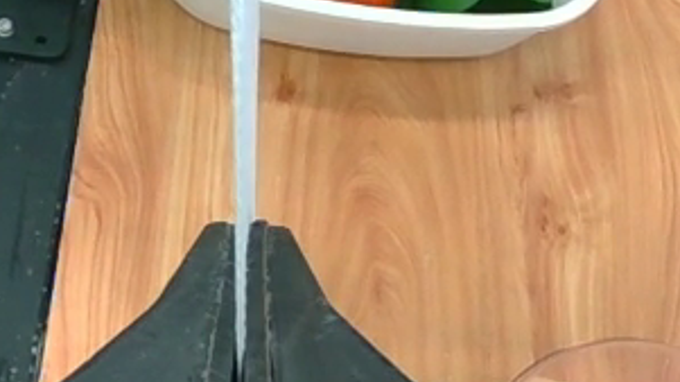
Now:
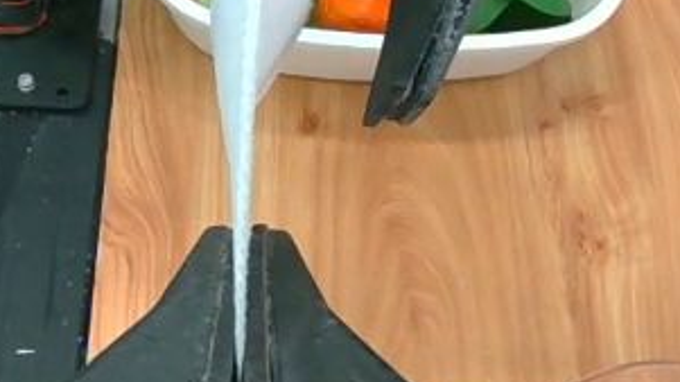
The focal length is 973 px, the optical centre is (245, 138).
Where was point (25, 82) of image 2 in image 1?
[4, 27]
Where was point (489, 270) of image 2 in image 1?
[453, 247]
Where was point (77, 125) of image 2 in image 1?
[54, 74]
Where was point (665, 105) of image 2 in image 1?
[633, 99]
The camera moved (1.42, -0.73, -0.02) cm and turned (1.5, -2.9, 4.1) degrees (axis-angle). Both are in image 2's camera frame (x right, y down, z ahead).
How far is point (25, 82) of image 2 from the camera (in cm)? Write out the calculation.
Match in image 1: (4, 27)
Lens distortion: small
Corrected for the turn = (4, 27) rotated by (-1.5, 2.9, -4.1) degrees = (50, 69)
Disparity in x = 50 - 25 = 25 px
Pixels from centre = 50 - 245 = -195 px
Depth = (focal length * move right - pixels from centre * move ahead) / disparity = (973 * 1.42 - (-195) * (-0.02)) / 25 = (1381.66 - 3.9) / 25 = 1377.76 / 25 = 55.1 cm
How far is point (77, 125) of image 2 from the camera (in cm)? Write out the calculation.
Match in image 1: (54, 74)
Lens distortion: small
Corrected for the turn = (54, 74) rotated by (-1.5, 2.9, -4.1) degrees = (102, 112)
Disparity in x = 102 - 77 = 25 px
Pixels from centre = 102 - 245 = -143 px
Depth = (focal length * move right - pixels from centre * move ahead) / disparity = (973 * 1.42 - (-143) * (-0.02)) / 25 = (1381.66 - 2.86) / 25 = 1378.8 / 25 = 55.2 cm
